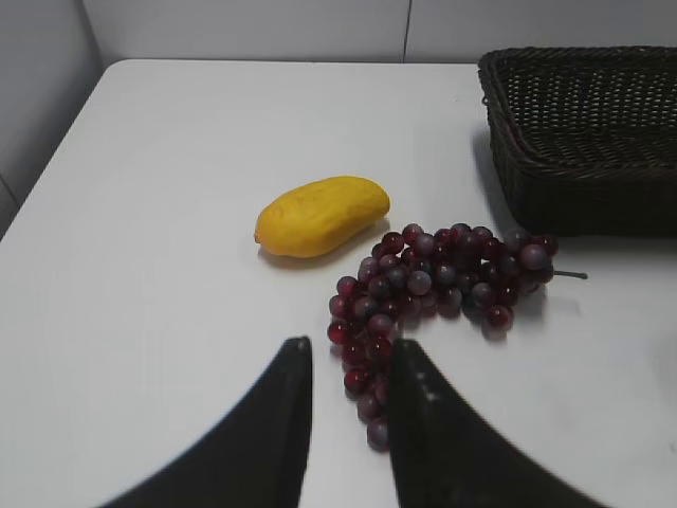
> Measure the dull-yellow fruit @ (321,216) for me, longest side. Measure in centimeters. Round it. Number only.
12
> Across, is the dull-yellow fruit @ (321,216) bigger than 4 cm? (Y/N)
Y
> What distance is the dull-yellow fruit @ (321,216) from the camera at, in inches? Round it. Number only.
17
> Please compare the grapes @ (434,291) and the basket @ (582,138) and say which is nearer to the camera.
grapes
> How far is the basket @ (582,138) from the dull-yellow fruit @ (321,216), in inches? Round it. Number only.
14
